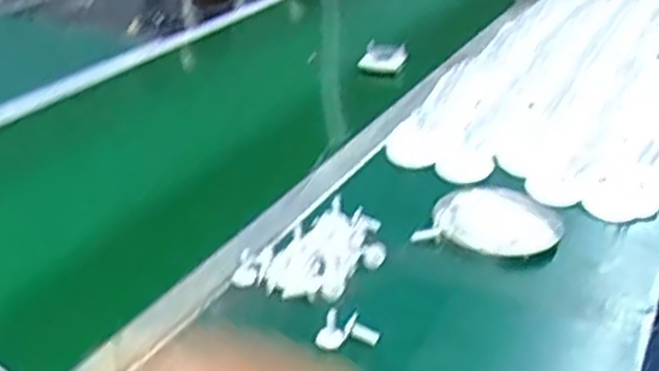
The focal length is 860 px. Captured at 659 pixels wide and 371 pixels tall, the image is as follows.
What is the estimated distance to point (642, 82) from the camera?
1496mm

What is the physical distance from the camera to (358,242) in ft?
2.651

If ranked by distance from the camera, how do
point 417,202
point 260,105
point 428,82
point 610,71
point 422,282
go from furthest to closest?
1. point 260,105
2. point 610,71
3. point 428,82
4. point 417,202
5. point 422,282

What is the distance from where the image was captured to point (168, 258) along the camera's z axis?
2.028m

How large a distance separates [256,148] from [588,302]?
4.045ft

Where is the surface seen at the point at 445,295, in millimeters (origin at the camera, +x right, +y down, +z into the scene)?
(103, 98, 765)

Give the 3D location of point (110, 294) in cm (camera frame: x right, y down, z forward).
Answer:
(-51.1, 25.3, 204.3)

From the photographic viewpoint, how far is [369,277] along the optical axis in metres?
0.779

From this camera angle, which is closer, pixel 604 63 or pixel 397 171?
pixel 397 171

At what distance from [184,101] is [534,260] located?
1.139 meters

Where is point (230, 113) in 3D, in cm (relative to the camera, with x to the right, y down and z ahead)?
(-21.1, -15.3, 184.1)

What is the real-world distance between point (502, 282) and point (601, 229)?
0.574ft

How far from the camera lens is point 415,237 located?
849 millimetres

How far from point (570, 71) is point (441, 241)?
775 millimetres

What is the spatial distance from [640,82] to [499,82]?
1.291ft

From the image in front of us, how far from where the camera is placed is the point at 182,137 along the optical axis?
187.1 cm

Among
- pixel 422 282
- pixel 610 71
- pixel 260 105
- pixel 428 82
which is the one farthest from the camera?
pixel 260 105

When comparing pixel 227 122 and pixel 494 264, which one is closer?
pixel 494 264

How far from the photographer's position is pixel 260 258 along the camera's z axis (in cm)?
78.0

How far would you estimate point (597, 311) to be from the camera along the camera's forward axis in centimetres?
75.1

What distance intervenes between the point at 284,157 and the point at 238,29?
1.194 ft

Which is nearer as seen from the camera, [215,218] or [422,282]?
[422,282]

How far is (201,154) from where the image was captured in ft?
6.239
